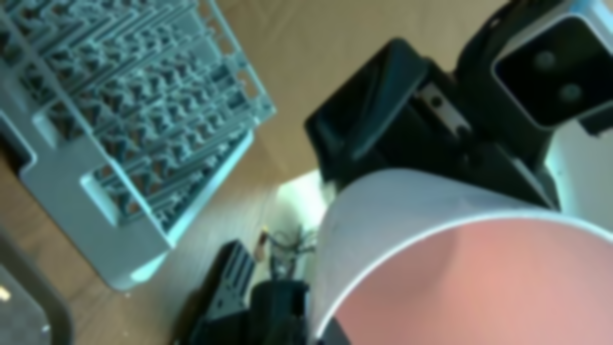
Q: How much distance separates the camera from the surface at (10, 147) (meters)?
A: about 0.417 metres
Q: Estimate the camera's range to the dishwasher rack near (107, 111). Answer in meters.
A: about 0.530 metres
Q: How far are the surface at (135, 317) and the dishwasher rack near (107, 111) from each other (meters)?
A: about 0.258 metres
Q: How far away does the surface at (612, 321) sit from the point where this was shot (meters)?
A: about 0.104 metres
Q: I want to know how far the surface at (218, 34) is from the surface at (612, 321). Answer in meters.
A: about 0.818 metres
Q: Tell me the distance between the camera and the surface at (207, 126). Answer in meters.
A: about 0.714 metres
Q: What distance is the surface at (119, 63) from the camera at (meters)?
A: about 0.580 metres
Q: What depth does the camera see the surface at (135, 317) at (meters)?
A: about 0.473 metres
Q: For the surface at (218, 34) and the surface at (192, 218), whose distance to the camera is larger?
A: the surface at (218, 34)
